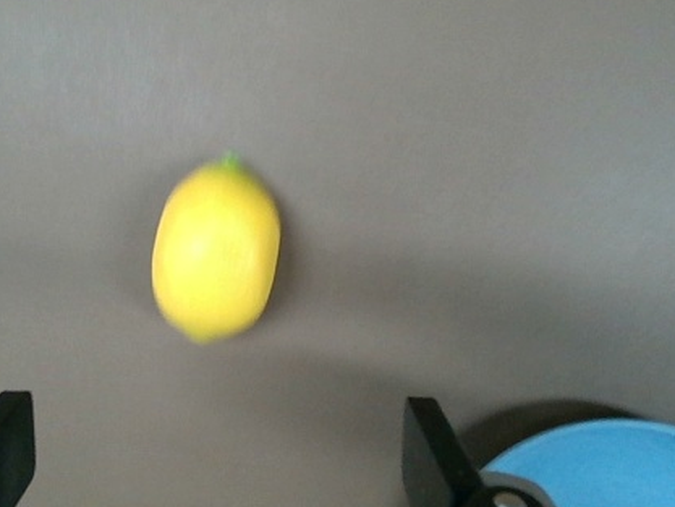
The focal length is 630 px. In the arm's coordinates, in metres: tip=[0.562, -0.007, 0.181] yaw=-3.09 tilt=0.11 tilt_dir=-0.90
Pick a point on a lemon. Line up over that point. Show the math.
Lemon: at (216, 247)
Going straight down, the gripper lands at: (257, 316)
Gap right in the image ~ -0.017 m
Gap up in the image ~ 0.036 m
Image right, in the arm's axes = (cos(yaw), sin(yaw)) = (cos(-3.09), sin(-3.09)) = (-0.999, -0.052)
Image up, in the arm's axes = (-sin(yaw), cos(yaw)) = (0.052, -0.999)
Move = gap right * image right + gap up * image up = -0.017 * (-0.999, -0.052) + 0.036 * (0.052, -0.999) = (0.019, -0.035) m
New position = tip + move = (0.562, -0.007) + (0.019, -0.035) = (0.581, -0.042) m
Length of the move = sqrt(0.019**2 + (-0.035)**2) = 0.040 m
Lined up to begin with (within 0.02 m)? 0.040 >= 0.02, so no
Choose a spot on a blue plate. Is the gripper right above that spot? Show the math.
Blue plate: at (598, 467)
Going straight down, the gripper lands at: (257, 316)
Gap right in the image ~ 0.180 m
Gap up in the image ~ -0.091 m
Image right, in the arm's axes = (cos(yaw), sin(yaw)) = (cos(-3.09), sin(-3.09)) = (-0.999, -0.052)
Image up, in the arm's axes = (-sin(yaw), cos(yaw)) = (0.052, -0.999)
Move = gap right * image right + gap up * image up = 0.180 * (-0.999, -0.052) + (-0.091) * (0.052, -0.999) = (-0.185, 0.082) m
New position = tip + move = (0.562, -0.007) + (-0.185, 0.082) = (0.377, 0.075) m
Length of the move = sqrt((-0.185)**2 + 0.082**2) = 0.202 m
Lined up (within 0.02 m)? 0.202 >= 0.02, so no
